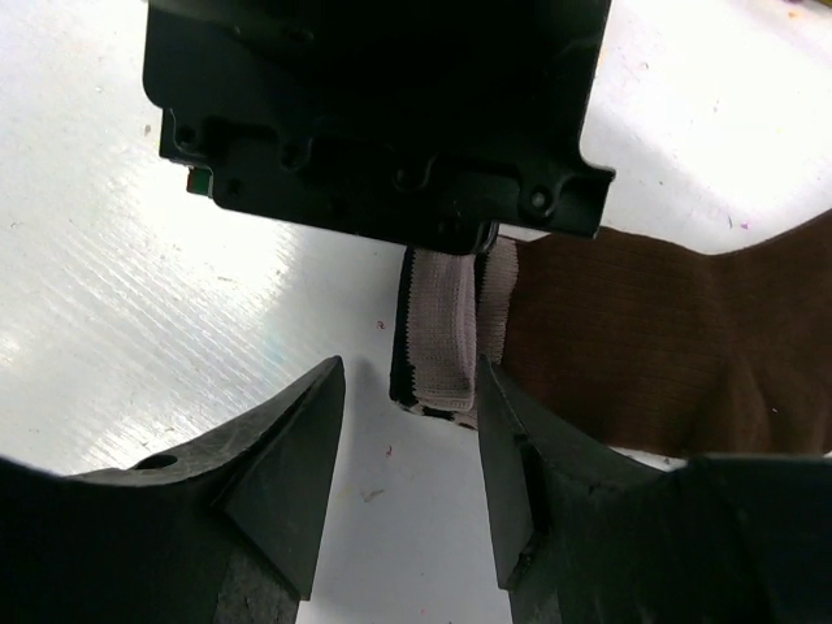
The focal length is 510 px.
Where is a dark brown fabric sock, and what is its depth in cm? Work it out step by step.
Pixel: (668, 350)
Endpoints: (666, 242), (670, 454)
Size in the image = √((670 - 666)² + (454 - 242)²) = 212 px
True size ≈ 7.9 cm
Depth = focal length × true size / size in the image = 510 × 7.9 / 212 = 19.0 cm
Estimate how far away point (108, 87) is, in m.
0.181
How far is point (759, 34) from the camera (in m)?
0.240
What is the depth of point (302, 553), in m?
0.102
